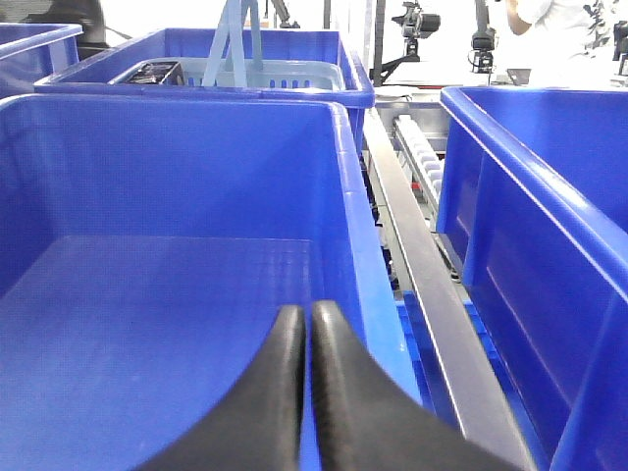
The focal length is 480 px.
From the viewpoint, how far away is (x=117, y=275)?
47.4 centimetres

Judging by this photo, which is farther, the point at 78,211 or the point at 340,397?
the point at 78,211

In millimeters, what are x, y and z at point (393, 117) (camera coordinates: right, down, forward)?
(198, -206, 1029)

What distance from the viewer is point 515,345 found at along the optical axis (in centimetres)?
36.5

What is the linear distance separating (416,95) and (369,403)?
3.385 ft

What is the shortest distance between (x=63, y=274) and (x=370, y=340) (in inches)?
15.12

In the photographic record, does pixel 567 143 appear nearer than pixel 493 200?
No

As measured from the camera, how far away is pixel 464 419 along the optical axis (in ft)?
1.00

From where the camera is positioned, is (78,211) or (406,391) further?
(78,211)

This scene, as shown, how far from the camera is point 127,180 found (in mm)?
506

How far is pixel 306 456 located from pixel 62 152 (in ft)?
1.27

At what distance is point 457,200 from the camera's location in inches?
19.86

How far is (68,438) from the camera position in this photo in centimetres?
31.2

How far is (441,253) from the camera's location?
0.51 m

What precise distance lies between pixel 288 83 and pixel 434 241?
348mm

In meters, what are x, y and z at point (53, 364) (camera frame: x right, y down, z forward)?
(-0.188, 0.114, 0.369)

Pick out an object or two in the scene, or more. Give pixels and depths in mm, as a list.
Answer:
- empty blue crate (339, 177): 339 mm

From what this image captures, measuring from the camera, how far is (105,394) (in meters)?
0.34
